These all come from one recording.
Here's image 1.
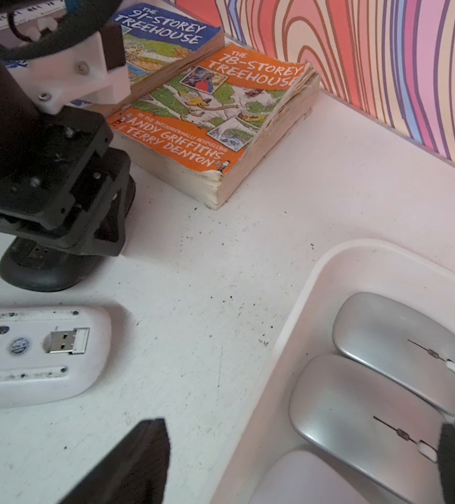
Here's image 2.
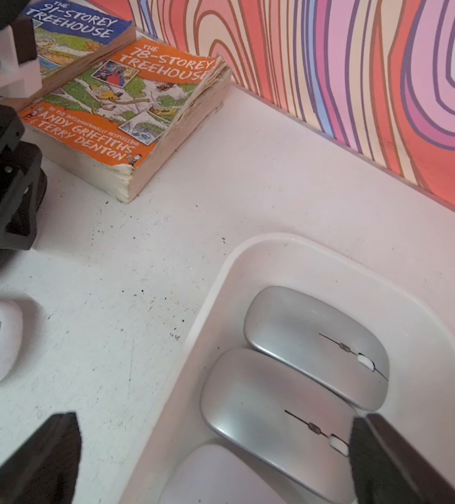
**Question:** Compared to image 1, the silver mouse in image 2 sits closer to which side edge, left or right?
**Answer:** left

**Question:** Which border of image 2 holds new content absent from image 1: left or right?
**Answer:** right

